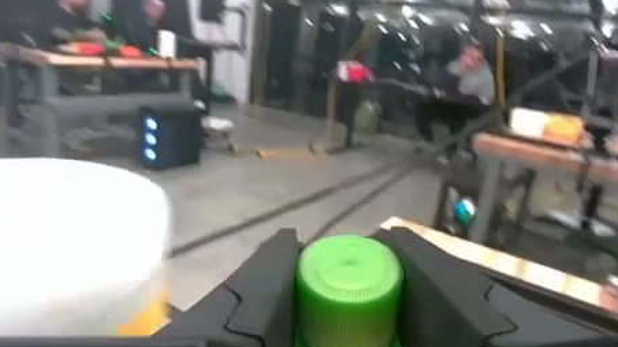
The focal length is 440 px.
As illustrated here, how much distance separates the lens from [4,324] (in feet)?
0.36

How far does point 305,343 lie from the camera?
0.09 m

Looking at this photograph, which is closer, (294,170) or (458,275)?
(458,275)

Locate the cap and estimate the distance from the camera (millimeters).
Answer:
(347, 287), 85 millimeters

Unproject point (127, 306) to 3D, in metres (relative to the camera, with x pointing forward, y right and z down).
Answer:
(0.136, -0.056, 0.041)

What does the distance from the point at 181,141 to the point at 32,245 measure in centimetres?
342.9

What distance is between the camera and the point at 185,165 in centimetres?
354.8

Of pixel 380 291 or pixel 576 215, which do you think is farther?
pixel 576 215

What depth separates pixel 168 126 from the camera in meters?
3.30

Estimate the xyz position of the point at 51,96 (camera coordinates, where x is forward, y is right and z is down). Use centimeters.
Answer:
(292.8, -172.5, -51.7)

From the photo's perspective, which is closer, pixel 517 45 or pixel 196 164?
pixel 196 164

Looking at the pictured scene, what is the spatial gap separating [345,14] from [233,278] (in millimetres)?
5019

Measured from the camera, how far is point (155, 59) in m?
3.30

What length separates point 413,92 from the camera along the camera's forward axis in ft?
14.16

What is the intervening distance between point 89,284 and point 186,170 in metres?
3.51

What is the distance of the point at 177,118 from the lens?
3.34 meters

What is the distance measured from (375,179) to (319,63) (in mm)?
1746

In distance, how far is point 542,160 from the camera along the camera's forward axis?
1.65 metres
